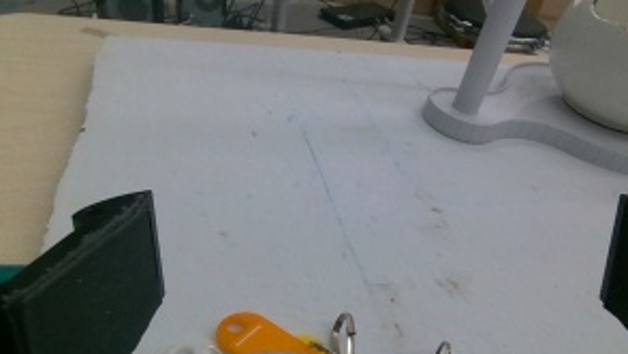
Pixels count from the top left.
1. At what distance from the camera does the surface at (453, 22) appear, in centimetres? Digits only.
130.4
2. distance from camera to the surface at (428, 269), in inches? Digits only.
9.1
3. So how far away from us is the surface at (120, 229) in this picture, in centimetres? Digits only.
7.8
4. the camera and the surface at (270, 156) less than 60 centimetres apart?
yes
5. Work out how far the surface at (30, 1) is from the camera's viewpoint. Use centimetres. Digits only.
202.9
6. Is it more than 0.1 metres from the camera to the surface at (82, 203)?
yes
